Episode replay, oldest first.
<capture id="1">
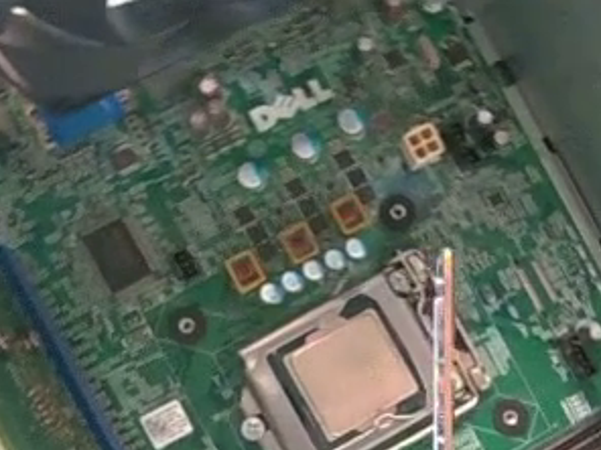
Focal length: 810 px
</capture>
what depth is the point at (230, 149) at Depth: 26.0 centimeters.
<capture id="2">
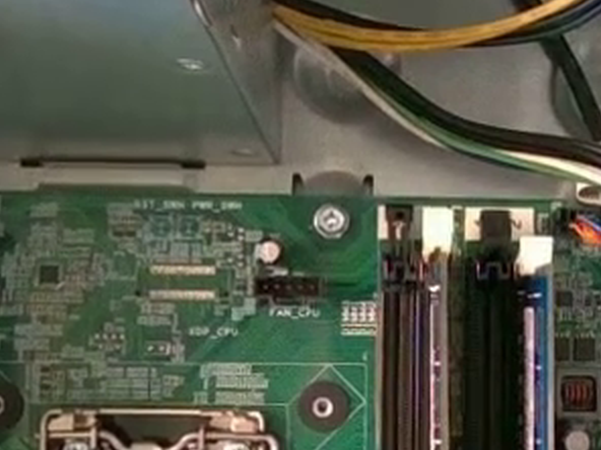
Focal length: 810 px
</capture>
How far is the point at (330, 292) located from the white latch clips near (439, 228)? Roughly 3.1 centimeters.
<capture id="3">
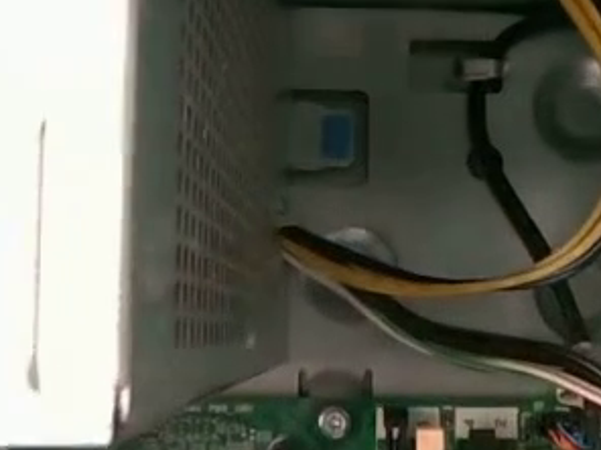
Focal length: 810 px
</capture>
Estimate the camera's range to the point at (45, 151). The point at (45, 151) sits about 7.2 centimeters away.
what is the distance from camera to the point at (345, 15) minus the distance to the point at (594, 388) By about 3.6 centimeters.
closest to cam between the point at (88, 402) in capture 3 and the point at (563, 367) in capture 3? Going with the point at (88, 402) in capture 3.
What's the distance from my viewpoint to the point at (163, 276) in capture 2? About 19.1 centimeters.
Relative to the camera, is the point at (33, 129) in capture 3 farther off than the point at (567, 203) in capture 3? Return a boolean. false
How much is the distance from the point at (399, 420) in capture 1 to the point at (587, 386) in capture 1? Straight line: 6.3 centimeters.
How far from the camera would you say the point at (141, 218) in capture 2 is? 19.4 centimeters from the camera.
